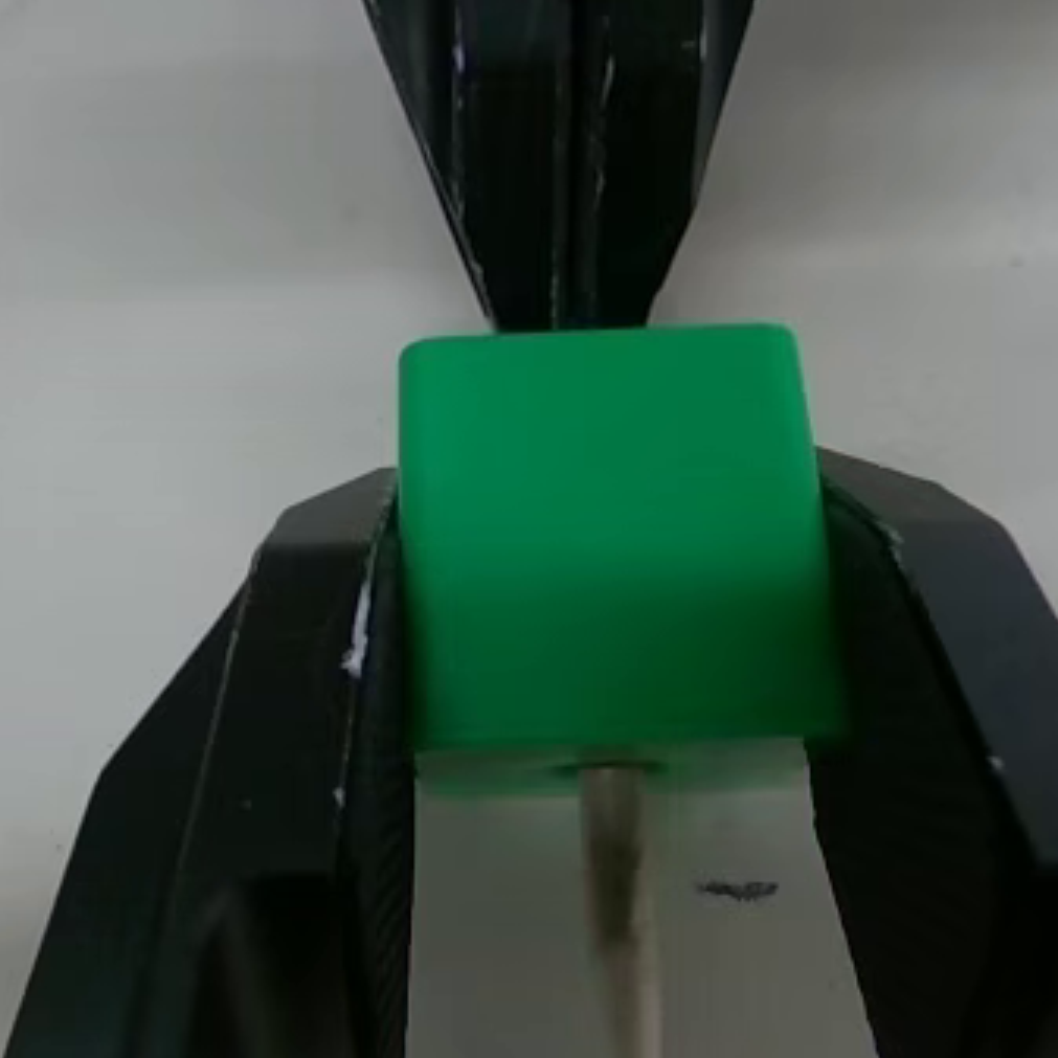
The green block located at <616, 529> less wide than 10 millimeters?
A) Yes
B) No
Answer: B)
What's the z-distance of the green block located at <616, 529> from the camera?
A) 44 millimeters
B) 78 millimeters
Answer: B)
